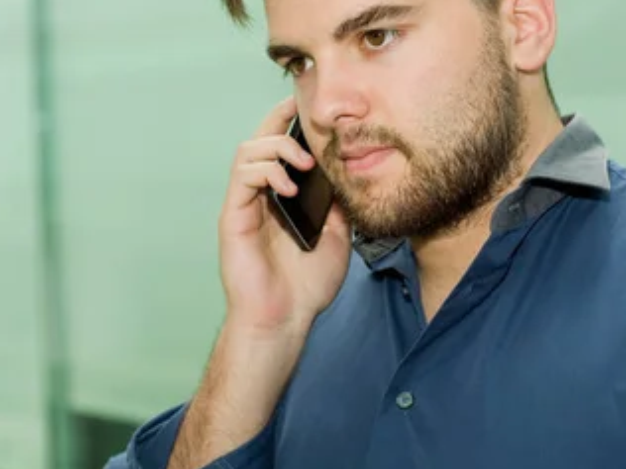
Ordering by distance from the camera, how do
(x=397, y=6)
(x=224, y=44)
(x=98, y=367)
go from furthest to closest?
1. (x=98, y=367)
2. (x=224, y=44)
3. (x=397, y=6)

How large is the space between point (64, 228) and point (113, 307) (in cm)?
35

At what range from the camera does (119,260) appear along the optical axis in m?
3.95

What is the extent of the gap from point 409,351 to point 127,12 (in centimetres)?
269

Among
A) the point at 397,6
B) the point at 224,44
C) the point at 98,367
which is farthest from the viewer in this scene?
the point at 98,367

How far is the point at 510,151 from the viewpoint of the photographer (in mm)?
1387

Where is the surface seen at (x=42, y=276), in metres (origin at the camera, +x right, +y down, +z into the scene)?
(-0.93, 0.14, 4.24)

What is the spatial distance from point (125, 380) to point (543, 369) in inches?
113

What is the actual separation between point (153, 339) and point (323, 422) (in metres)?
2.44

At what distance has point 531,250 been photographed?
1.31 metres

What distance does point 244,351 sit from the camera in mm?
1561

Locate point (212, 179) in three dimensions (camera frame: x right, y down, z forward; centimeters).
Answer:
(-29, -16, 357)

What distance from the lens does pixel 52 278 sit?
4210 mm

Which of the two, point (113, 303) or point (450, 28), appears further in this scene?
point (113, 303)

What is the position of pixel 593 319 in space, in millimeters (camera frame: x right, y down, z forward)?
(278, 85, 1200)

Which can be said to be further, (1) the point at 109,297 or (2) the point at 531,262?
(1) the point at 109,297

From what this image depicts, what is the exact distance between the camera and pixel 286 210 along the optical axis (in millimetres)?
1659

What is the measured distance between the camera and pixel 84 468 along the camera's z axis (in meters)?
4.15

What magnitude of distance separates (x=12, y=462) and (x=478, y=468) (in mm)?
3497

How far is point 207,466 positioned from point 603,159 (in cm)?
60

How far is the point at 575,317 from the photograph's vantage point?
48.1 inches

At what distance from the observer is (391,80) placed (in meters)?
1.32
